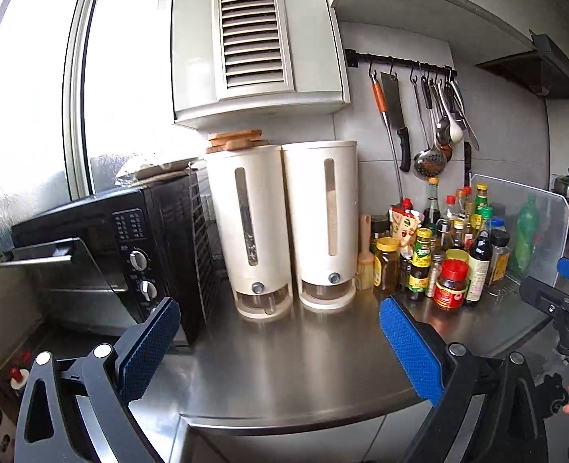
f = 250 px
Operator: In terms of depth, which comes first from the camera: the spot at (330, 99) or the spot at (132, 266)?
Robot: spot at (132, 266)
Operator: In terms of depth, which comes first from the camera: the spot at (112, 288) or the spot at (393, 69)?
Robot: spot at (112, 288)
Operator: i need the depth for the spot at (285, 275)
(in millimetres) Leave out the unit.
Robot: 577
Operator: Checking: how far is the spot at (396, 263) from my camera right now? (in millimetres) Leave out the unit.
Robot: 576
Operator: is the spot at (351, 292) further away than 400mm from cam
Robot: Yes
